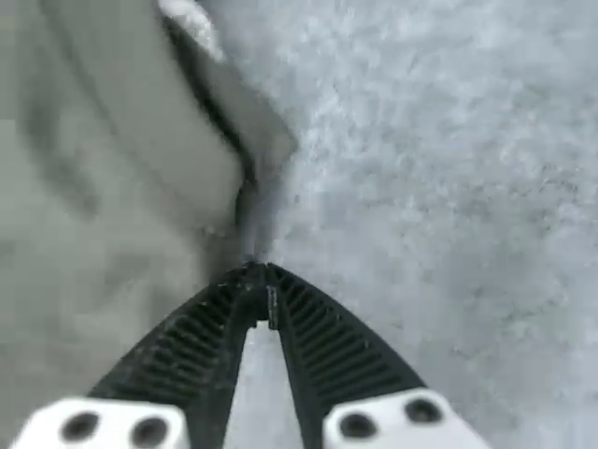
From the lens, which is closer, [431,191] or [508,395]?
[431,191]

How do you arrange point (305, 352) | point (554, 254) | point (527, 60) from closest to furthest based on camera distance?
point (305, 352), point (527, 60), point (554, 254)

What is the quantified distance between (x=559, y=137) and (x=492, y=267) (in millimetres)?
44

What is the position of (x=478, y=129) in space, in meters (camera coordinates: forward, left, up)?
(0.123, -0.054, 0.026)

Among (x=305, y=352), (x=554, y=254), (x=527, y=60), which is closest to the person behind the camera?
(x=305, y=352)

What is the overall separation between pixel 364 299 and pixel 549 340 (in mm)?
71

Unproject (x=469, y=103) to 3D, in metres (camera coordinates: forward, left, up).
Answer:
(0.121, -0.050, 0.033)

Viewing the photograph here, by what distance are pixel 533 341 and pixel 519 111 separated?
82mm

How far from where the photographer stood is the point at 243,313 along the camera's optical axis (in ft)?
0.37

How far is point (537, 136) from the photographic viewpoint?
12.6cm

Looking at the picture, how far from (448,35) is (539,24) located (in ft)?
0.08

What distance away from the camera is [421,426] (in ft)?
0.24

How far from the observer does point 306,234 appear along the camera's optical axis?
13.2cm

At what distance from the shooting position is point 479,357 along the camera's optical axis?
150mm

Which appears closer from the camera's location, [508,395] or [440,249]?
[440,249]

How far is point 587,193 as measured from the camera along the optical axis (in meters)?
0.13

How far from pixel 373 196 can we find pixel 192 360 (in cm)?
6.9

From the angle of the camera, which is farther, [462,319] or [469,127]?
[462,319]

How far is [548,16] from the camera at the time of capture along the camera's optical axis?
4.48 inches

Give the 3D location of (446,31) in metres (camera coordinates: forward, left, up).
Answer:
(0.113, -0.040, 0.050)

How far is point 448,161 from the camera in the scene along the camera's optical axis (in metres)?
0.13

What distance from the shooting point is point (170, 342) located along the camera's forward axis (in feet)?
0.31

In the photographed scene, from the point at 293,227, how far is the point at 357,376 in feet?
0.18
